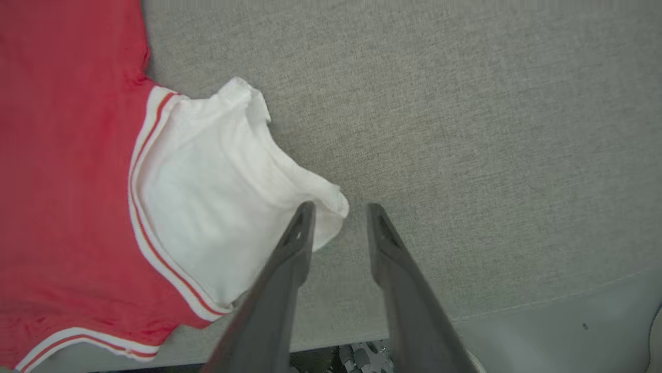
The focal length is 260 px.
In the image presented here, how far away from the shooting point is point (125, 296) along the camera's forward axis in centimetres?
16.4

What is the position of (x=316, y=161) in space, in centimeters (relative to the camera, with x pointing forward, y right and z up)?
(15.2, -0.8, 1.4)

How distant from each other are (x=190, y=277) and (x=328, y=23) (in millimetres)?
170

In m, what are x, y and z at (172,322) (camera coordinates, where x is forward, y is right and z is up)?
(0.167, -0.106, -0.092)

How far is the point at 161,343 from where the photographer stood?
0.559ft

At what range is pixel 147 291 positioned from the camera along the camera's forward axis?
0.528ft

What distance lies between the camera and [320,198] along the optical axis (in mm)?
131

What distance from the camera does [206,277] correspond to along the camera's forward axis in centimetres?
14.9

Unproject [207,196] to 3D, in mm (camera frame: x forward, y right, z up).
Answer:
(140, -68, -6)

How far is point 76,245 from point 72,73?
112 mm

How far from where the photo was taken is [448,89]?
0.463 feet

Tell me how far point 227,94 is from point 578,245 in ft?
0.714

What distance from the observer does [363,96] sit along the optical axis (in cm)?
14.6

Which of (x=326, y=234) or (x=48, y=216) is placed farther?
(x=48, y=216)

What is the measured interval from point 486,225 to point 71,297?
28.2 cm

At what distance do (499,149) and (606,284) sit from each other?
0.350ft

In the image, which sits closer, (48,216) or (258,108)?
(258,108)

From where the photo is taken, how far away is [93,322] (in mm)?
175

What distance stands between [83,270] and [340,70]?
212mm

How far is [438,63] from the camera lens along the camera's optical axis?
141mm

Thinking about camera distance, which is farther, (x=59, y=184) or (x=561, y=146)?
(x=59, y=184)
